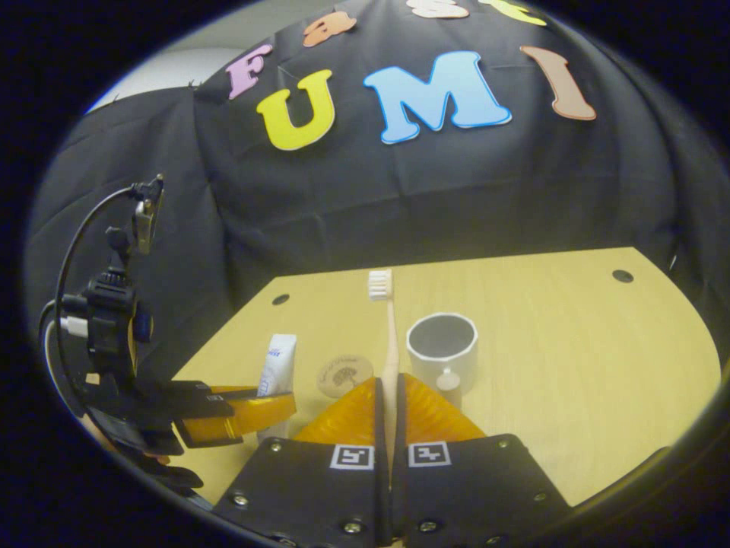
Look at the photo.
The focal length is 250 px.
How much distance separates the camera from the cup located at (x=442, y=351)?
The range from the camera to the cup located at (x=442, y=351) is 27.3 cm.

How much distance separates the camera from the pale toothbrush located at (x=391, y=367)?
The range from the camera to the pale toothbrush located at (x=391, y=367) is 15.0 cm.

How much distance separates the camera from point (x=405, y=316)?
The range from the camera to point (x=405, y=316) is 43.6 cm.

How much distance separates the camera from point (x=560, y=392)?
The range from the camera to point (x=560, y=392) is 18.7 cm.

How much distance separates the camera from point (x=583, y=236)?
The range from the camera to point (x=583, y=236) is 43.9 cm.

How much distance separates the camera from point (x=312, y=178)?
The range from the camera to point (x=312, y=178) is 70.7 cm.

